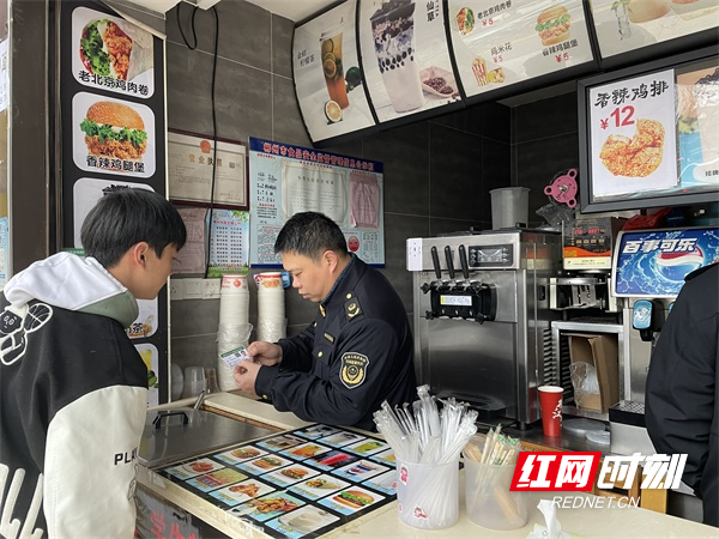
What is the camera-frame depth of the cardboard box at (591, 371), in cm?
240.6
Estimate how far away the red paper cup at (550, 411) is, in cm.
238.1
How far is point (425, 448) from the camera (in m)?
1.068
